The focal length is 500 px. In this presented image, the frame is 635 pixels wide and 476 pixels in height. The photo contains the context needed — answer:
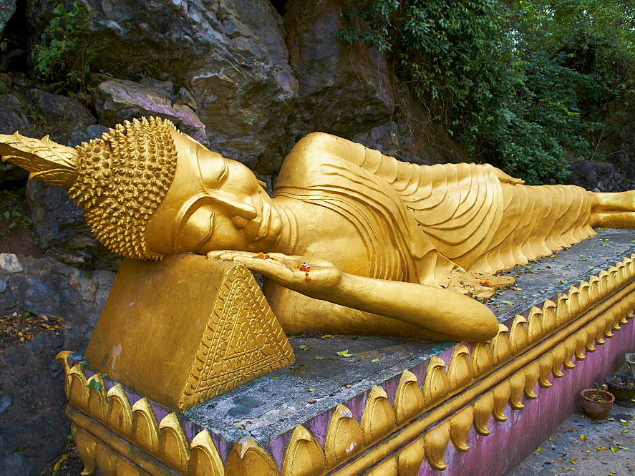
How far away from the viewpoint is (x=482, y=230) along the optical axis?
3042 mm

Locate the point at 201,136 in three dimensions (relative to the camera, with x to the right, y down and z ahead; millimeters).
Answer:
(-817, -715, 3508)

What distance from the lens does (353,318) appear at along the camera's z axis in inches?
83.3

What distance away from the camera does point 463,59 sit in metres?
5.46

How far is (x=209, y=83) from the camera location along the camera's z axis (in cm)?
360

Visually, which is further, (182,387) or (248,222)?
(248,222)

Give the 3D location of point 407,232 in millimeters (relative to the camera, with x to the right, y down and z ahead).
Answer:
(470, -30, 2607)

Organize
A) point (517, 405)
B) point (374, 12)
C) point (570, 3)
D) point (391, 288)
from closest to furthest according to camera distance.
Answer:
point (391, 288) < point (517, 405) < point (374, 12) < point (570, 3)

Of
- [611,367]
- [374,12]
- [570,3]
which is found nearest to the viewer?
[611,367]

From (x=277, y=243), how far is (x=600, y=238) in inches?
124

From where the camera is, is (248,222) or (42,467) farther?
(42,467)

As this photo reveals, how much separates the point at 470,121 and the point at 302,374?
5.07 meters

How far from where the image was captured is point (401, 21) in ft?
16.3

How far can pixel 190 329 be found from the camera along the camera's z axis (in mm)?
1588

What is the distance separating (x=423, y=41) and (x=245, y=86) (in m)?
2.15

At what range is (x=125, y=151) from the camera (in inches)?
68.1

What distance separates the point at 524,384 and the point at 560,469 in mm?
456

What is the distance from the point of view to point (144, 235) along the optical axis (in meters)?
1.77

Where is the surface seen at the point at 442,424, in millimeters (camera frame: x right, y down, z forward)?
(456, 680, 1820)

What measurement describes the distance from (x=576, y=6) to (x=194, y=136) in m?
7.41

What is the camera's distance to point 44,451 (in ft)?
8.03

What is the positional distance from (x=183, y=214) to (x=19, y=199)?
1642mm

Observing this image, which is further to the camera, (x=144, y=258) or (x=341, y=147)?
(x=341, y=147)
